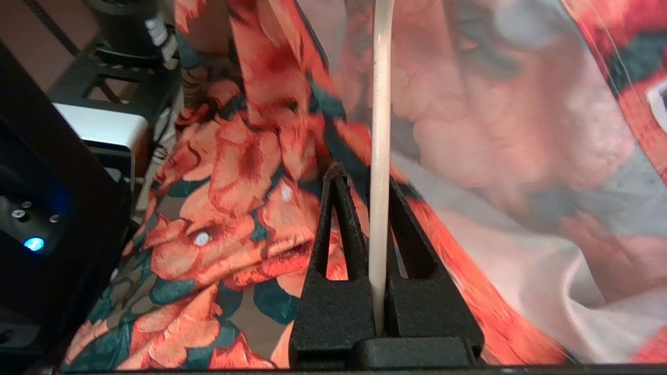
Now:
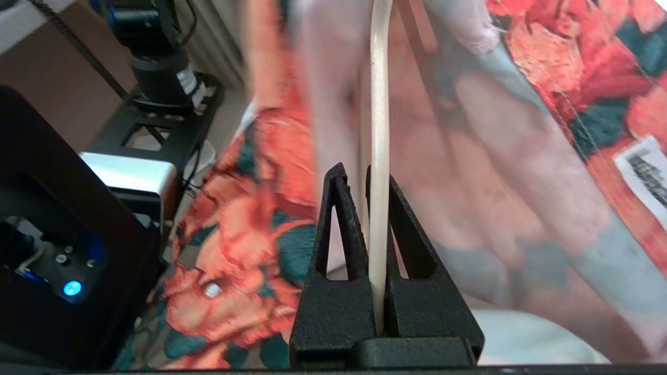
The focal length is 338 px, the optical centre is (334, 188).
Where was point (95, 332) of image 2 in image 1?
[66, 287]
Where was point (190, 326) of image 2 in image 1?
[178, 273]
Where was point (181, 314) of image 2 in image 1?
[167, 263]
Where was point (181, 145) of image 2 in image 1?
[152, 99]
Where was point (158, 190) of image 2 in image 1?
[128, 144]
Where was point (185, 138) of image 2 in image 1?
[155, 92]
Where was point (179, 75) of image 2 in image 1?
[148, 23]
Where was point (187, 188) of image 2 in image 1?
[158, 145]
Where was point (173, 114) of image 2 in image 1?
[141, 67]
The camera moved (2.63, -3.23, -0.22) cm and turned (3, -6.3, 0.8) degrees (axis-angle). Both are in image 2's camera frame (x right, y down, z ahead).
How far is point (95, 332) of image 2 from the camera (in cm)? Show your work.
In image 1: (66, 287)
Lens distortion: small
Without the rotation = (66, 287) rotated by (-3, 6.3, -0.8) degrees = (120, 302)
Disparity in y = 302 - 332 = -30 px
Pixels from centre = 302 - 188 = 114 px
Depth = (focal length · move down - pixels from centre · move ahead) / disparity = (338 · (-3.23) - 114 · (-0.22)) / (-30) = (-1091.74 - (-25.08)) / (-30) = -1066.66 / (-30) = 35.6 cm
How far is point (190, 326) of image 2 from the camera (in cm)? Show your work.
In image 1: (178, 273)
Lens distortion: small
Without the rotation = (178, 273) rotated by (-3, 6.3, -0.8) degrees = (220, 290)
Disparity in y = 290 - 326 = -36 px
Pixels from centre = 290 - 188 = 102 px
Depth = (focal length · move down - pixels from centre · move ahead) / disparity = (338 · (-3.23) - 102 · (-0.22)) / (-36) = (-1091.74 - (-22.44)) / (-36) = -1069.3 / (-36) = 29.7 cm
